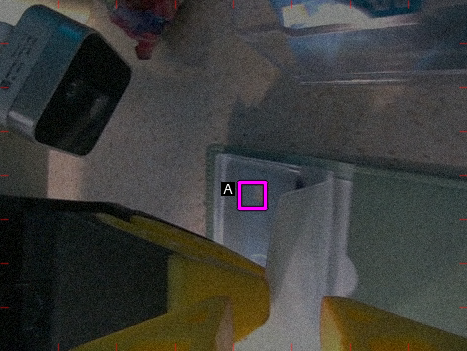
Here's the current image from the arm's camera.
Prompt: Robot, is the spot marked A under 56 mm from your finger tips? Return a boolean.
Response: False

